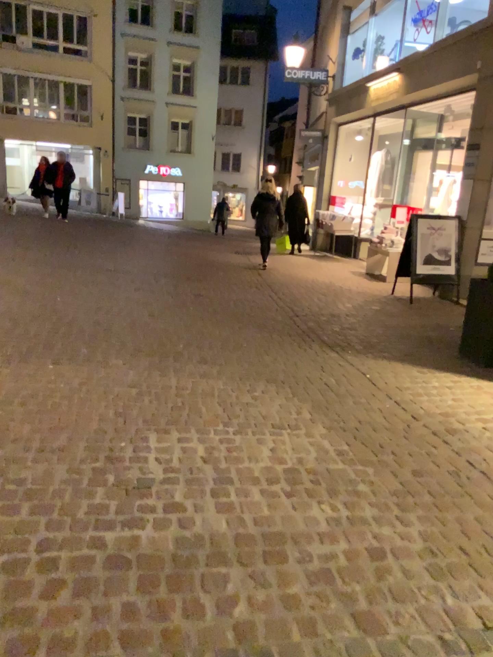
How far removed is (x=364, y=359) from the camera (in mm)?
4508

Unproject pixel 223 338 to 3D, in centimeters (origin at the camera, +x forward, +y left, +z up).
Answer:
(468, 19, -15)

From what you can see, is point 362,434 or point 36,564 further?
point 362,434

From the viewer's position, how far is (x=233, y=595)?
177 cm

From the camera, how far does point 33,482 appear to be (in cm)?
228

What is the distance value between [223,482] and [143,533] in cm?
51

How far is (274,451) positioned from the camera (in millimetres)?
2793

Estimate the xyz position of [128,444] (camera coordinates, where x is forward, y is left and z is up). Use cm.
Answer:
(270, 58, -61)

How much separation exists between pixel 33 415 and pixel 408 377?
2.68m

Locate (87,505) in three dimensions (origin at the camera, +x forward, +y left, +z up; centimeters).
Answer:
(216, 63, -74)

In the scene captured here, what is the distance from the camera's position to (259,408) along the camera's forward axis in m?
3.35

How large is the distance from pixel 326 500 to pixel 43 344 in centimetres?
250

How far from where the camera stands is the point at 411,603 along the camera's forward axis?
1.83 meters

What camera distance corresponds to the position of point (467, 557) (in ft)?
6.92

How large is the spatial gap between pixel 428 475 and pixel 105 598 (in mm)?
1707

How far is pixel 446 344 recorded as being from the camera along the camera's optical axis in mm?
4949

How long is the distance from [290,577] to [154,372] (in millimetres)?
2072

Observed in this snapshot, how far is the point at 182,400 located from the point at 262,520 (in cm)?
127

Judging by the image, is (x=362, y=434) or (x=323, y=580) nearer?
(x=323, y=580)

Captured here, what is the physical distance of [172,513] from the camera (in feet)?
7.13
